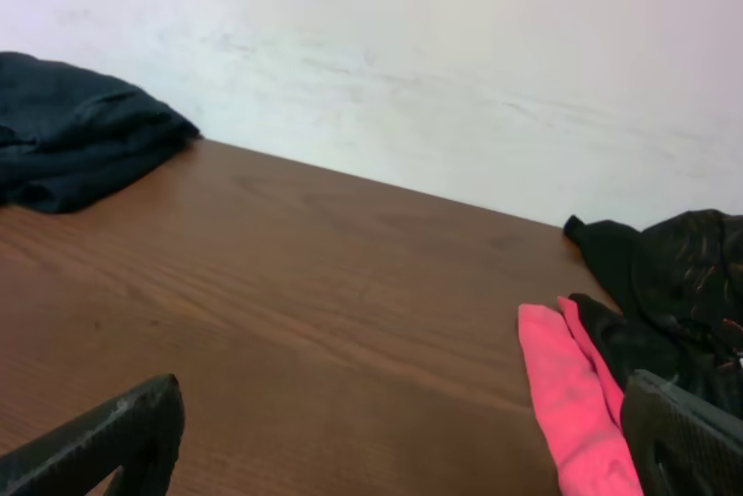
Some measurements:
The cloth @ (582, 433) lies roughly 0.26 meters from the fingertips.
